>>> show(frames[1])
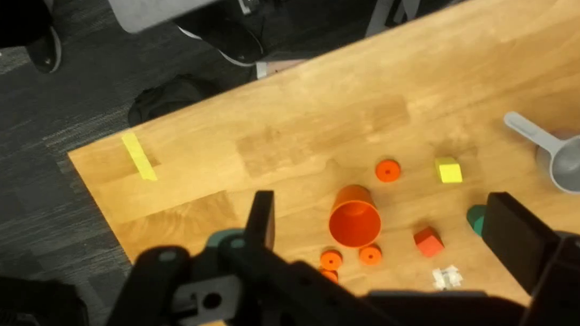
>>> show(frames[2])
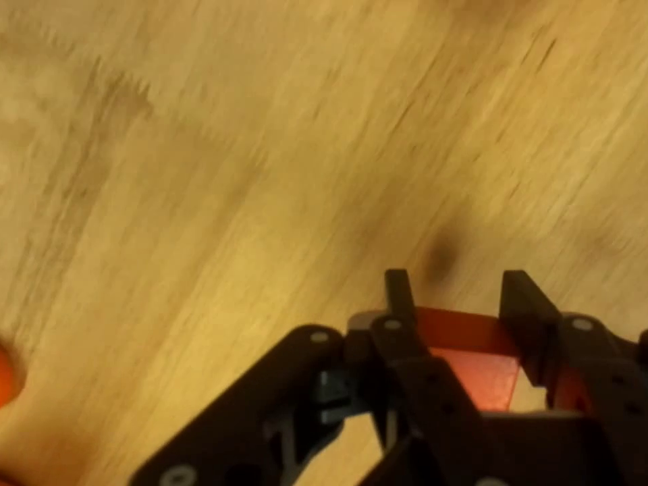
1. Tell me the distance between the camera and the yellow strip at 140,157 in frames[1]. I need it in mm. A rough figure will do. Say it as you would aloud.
six hundred sixty-three millimetres
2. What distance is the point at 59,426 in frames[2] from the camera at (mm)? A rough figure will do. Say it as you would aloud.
two hundred twenty-three millimetres
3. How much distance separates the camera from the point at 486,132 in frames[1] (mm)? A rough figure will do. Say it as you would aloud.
five hundred seventy-two millimetres
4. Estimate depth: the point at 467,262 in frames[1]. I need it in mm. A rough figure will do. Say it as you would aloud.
six hundred forty-six millimetres
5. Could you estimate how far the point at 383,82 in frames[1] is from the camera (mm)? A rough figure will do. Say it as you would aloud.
five hundred sixty-nine millimetres
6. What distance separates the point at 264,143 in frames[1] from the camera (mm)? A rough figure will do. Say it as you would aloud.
six hundred twenty-five millimetres
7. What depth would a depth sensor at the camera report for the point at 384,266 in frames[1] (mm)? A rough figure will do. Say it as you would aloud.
six hundred seventy millimetres
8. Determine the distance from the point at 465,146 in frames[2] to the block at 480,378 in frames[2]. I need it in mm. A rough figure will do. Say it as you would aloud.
eighty-five millimetres
